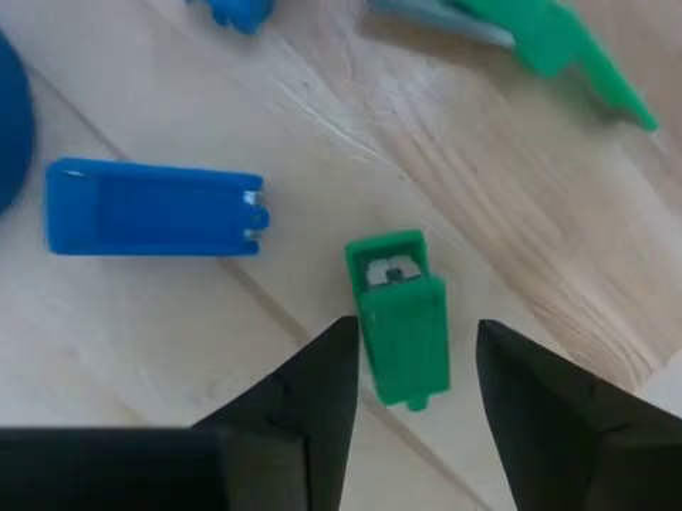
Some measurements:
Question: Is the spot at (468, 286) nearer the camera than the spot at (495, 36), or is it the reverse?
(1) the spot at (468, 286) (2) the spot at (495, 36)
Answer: 2

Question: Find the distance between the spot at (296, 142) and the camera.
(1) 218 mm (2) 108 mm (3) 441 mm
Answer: 2

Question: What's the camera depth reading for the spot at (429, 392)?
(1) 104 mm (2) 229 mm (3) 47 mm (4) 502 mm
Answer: 1

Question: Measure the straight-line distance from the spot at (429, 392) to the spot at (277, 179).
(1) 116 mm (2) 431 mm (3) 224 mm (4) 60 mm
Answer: 4

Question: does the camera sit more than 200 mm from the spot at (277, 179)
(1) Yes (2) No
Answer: 2

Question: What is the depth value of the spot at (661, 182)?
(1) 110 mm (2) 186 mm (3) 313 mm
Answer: 1

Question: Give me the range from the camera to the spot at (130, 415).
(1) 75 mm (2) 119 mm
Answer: 2

